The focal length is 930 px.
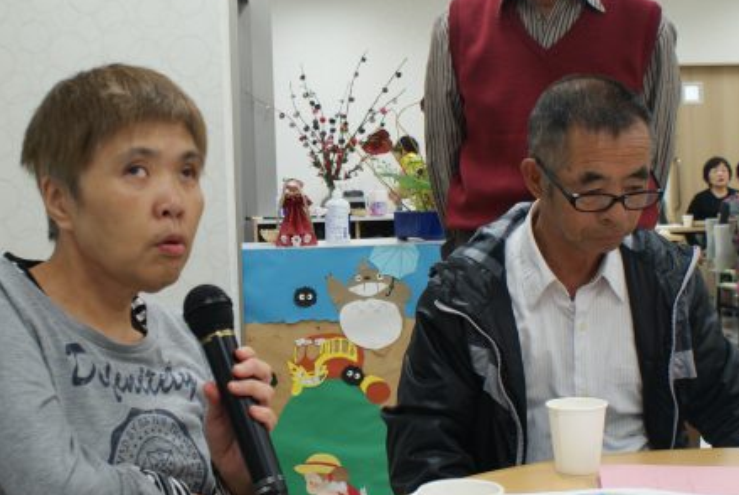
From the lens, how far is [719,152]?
34.7ft

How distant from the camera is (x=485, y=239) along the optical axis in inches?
65.9

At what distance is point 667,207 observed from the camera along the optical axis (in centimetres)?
998

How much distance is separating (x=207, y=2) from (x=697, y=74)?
29.5 feet

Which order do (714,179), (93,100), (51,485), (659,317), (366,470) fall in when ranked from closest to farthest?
(51,485) < (93,100) < (659,317) < (366,470) < (714,179)

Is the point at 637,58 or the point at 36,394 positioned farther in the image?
the point at 637,58

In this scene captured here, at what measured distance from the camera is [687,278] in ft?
5.39

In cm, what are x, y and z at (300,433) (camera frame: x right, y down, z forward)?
(-22, 58, 292)

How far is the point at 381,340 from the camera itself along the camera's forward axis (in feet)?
9.62

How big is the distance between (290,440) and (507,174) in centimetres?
127

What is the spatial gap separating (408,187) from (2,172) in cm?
131

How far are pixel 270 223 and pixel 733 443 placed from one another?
9.48 ft

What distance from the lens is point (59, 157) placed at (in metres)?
1.21

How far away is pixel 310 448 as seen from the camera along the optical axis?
2.93 metres

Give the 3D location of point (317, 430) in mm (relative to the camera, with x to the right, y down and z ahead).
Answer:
(-165, 569, 2922)

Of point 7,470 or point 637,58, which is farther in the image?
point 637,58

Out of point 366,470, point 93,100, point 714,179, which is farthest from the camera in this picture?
point 714,179

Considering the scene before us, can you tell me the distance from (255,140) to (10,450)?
4733 millimetres

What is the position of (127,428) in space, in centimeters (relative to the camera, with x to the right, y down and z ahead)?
(-31, 23, 119)

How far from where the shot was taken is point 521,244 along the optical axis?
1654 millimetres

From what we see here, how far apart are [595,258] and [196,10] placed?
148 cm

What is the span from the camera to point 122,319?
1260 millimetres

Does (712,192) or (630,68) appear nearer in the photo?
(630,68)
